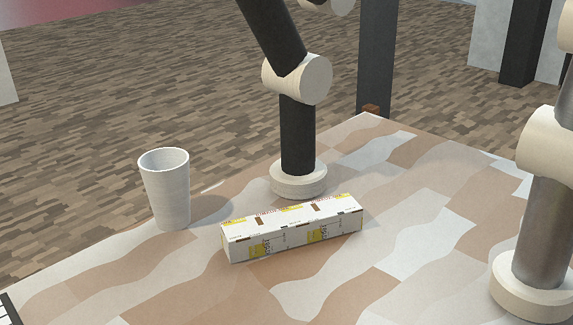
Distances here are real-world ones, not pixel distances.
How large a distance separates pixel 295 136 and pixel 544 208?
358 mm

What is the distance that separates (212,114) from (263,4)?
209.4cm

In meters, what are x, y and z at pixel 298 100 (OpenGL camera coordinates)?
(0.017, 0.089, -0.721)

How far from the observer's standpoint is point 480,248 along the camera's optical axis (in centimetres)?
68.2

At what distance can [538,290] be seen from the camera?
0.56 m

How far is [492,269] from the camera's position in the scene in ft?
1.98

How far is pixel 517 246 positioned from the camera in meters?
0.57

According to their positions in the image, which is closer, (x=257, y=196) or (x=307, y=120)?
(x=307, y=120)

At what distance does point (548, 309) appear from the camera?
55.2 cm

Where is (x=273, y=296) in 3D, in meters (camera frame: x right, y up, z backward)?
(-0.016, -0.163, -0.614)

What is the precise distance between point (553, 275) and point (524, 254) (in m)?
0.04

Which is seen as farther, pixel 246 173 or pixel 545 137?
pixel 246 173

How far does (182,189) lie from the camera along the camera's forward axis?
0.70 meters

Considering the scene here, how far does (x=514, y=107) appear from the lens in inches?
104.78

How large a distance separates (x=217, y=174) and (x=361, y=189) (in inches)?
54.12

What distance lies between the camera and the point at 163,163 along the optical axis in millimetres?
736

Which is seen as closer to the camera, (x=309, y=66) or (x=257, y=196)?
(x=309, y=66)
